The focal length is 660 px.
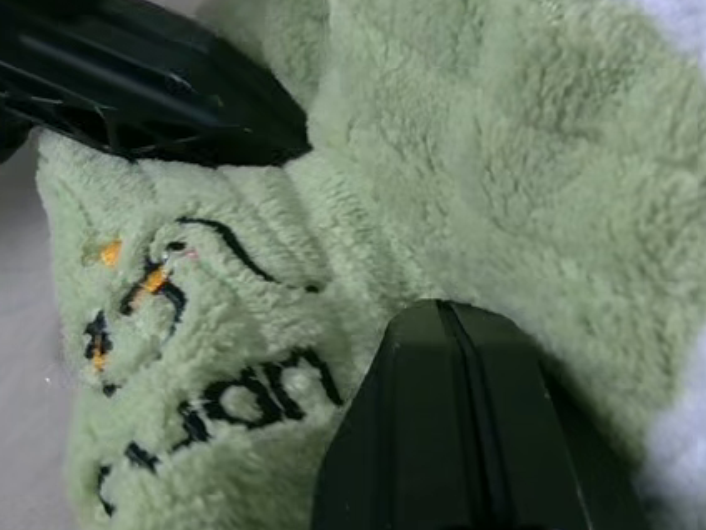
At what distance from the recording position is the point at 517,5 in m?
0.067

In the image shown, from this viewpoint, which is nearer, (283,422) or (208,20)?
(283,422)

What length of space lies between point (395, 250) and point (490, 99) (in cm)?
3.0

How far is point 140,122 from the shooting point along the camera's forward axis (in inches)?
5.00

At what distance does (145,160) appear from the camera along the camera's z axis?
12.7 cm

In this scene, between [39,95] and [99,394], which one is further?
[39,95]

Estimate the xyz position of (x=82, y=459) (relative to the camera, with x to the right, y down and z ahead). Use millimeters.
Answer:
(-33, 24, 81)

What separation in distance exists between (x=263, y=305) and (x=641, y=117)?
0.172 ft

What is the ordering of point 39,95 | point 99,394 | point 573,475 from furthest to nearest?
point 39,95 > point 99,394 > point 573,475

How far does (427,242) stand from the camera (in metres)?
0.094

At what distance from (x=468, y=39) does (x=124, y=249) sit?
0.203 feet

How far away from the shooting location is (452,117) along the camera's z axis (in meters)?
0.085

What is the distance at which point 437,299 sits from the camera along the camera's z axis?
87 millimetres

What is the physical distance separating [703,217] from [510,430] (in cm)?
2.7

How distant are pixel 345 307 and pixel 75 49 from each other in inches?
3.03

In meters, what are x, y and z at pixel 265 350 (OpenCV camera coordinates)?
(-0.011, 0.011, 0.083)

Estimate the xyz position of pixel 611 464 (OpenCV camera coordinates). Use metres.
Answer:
(0.024, 0.018, 0.060)

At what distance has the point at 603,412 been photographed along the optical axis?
0.223 ft

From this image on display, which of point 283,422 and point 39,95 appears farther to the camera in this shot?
point 39,95

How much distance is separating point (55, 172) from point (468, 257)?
0.283 ft

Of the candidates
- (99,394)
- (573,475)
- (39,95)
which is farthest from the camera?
(39,95)

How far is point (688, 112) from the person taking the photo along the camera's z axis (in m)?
0.059

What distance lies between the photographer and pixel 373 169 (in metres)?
0.103
